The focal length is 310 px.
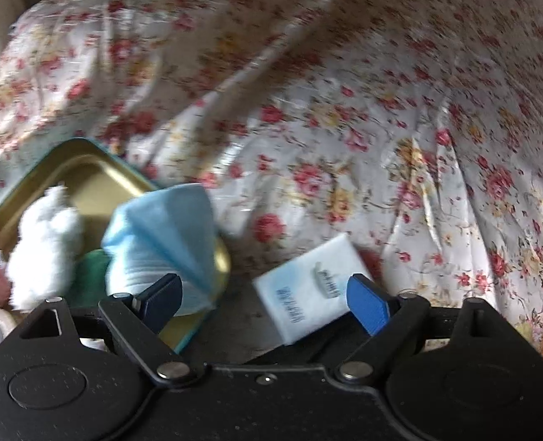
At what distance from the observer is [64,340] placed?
0.200 feet

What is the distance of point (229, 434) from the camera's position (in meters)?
0.04

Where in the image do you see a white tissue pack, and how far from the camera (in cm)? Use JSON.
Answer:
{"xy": [309, 289], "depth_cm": 20.4}

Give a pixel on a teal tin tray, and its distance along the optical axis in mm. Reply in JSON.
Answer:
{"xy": [221, 282], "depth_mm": 197}

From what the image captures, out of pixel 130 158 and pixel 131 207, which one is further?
pixel 130 158

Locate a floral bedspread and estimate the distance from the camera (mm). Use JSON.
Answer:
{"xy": [388, 101], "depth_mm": 296}

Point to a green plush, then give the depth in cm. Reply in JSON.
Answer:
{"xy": [90, 276], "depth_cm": 16.7}

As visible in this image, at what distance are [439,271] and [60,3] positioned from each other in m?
0.49

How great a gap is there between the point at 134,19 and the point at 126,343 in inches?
11.51

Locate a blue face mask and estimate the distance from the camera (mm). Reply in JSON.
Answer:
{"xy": [164, 243], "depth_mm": 166}

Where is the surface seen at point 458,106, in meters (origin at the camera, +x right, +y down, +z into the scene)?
(0.223, -0.133, 0.303)

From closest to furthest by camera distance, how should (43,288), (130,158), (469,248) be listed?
1. (43,288)
2. (469,248)
3. (130,158)

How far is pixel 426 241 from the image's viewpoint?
0.788 ft

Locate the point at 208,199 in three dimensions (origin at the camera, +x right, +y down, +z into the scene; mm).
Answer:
(-43, -14, 208)

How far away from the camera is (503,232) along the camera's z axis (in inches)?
9.43

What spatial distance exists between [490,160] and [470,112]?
7.1cm

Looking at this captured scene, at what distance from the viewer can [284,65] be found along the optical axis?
1.006 feet

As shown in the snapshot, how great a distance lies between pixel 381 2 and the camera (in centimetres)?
39.6

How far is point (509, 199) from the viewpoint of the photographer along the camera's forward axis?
9.97 inches

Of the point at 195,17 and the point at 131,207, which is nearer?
the point at 131,207

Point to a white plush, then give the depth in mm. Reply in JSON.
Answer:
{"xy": [47, 251], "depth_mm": 165}

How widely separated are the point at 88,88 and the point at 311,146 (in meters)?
0.21

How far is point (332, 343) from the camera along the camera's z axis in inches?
7.91
